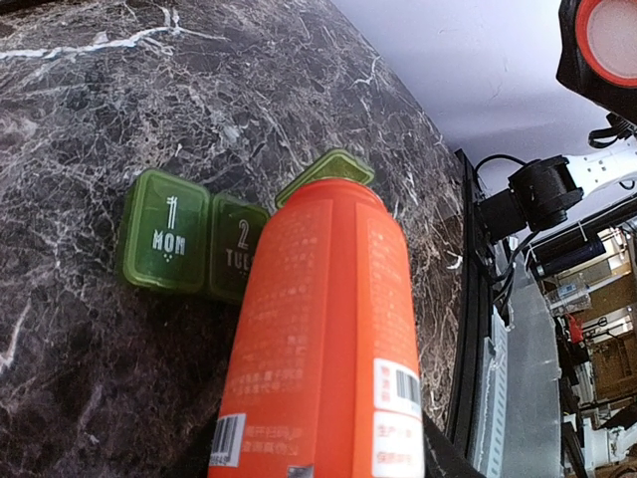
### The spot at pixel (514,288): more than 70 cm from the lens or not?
no

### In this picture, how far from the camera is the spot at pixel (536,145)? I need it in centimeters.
54.0 cm

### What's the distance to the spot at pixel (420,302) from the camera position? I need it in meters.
0.253 m

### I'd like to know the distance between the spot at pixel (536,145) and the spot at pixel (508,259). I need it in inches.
9.7 in

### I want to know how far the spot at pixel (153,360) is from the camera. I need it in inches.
4.3 in

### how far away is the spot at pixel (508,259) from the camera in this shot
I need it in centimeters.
49.0 cm

